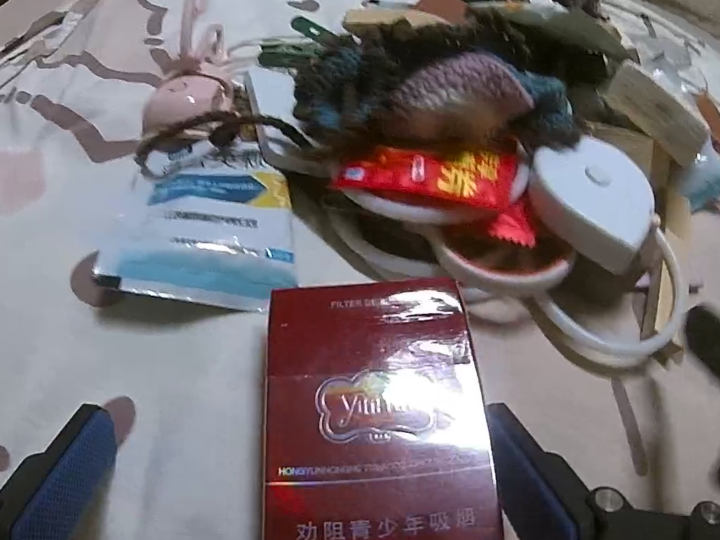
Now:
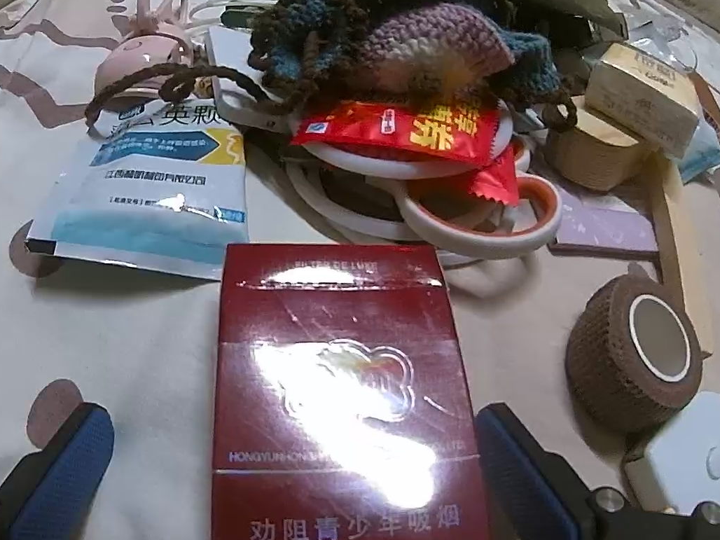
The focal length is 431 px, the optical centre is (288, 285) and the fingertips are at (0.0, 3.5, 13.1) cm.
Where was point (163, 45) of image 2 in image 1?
[207, 86]
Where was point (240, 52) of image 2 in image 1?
[282, 99]
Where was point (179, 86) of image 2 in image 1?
[227, 130]
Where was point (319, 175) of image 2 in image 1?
[357, 218]
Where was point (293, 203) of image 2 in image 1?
[335, 244]
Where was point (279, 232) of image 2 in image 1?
[323, 271]
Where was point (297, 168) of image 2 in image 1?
[337, 212]
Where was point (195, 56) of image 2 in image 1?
[235, 96]
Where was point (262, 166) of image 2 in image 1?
[305, 209]
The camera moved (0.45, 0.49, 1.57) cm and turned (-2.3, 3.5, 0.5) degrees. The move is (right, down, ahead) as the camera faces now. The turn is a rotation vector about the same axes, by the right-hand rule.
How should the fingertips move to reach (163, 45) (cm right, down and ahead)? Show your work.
Same point in image 1: (207, 86)
Lens distortion: too large to triangulate
Depth ≈ 16.0 cm
Right of the camera ≈ -5.4 cm
Down from the camera ≈ -10.4 cm
Offset = (right, down, depth) - fingertips = (-5.4, -10.4, 16.0) - (0.0, 3.5, 13.1) = (-5.4, -13.9, 2.9) cm
Would closing now pinch that exact spot? no
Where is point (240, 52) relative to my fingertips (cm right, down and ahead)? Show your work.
Same point in image 1: (282, 99)
Lens distortion: too large to triangulate
Depth ≈ 16.4 cm
Right of the camera ≈ -2.0 cm
Down from the camera ≈ -9.9 cm
Offset = (right, down, depth) - fingertips = (-2.0, -9.9, 16.4) - (0.0, 3.5, 13.1) = (-2.0, -13.4, 3.3) cm
Would closing now pinch that exact spot? no
